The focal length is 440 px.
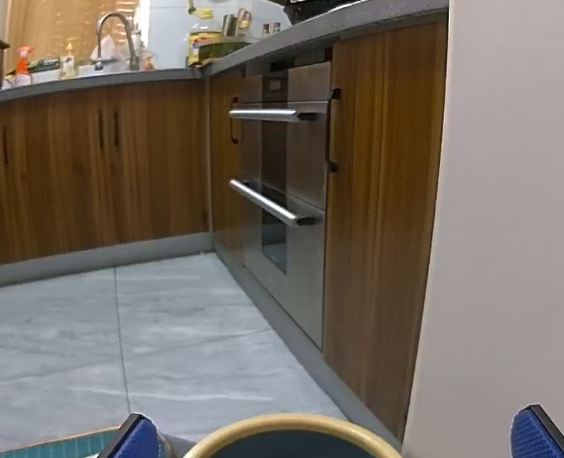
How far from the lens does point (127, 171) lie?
5.540 ft

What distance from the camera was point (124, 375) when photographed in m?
1.03

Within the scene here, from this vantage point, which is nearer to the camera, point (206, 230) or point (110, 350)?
point (110, 350)

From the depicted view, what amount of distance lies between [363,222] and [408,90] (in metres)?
0.23

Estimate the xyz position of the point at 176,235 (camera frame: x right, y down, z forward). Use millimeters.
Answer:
(-447, 21, 1836)

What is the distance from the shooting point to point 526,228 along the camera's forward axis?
0.929ft

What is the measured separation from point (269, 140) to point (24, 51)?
1621 mm

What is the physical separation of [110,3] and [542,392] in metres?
2.44

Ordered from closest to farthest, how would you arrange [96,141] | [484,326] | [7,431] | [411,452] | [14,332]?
[484,326] → [411,452] → [7,431] → [14,332] → [96,141]

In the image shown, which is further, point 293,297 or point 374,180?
point 293,297

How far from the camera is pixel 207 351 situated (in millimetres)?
1146

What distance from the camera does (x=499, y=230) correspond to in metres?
0.31

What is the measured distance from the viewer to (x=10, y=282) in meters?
1.59

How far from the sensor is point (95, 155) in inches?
63.90

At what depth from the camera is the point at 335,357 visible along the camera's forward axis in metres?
0.86

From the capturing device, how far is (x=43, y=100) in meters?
1.49

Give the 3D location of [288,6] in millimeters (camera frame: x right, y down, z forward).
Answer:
(2, -688, 1235)

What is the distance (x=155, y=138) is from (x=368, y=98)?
4.031 feet

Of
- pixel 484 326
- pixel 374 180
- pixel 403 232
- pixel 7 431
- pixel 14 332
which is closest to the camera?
pixel 484 326

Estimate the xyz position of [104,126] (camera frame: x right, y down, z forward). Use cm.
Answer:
(-70.0, -41.7, 160.8)

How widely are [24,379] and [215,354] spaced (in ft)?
1.79

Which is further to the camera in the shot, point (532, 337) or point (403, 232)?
point (403, 232)

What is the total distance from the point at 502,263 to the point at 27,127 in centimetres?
171.7
